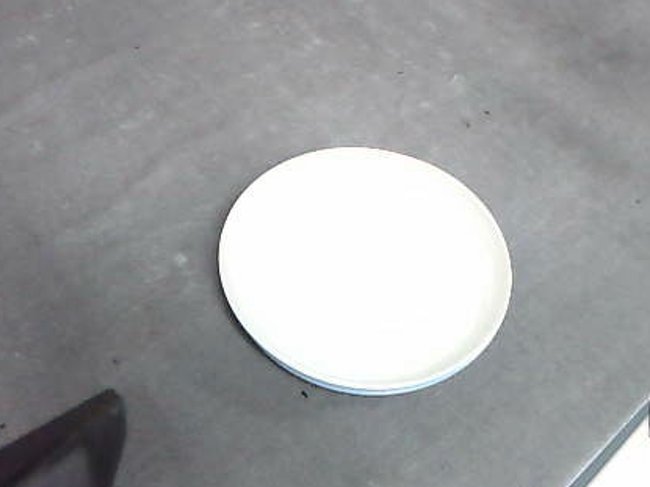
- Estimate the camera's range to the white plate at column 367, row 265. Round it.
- 51 centimeters.
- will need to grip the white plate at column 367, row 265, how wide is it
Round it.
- 21 centimeters.
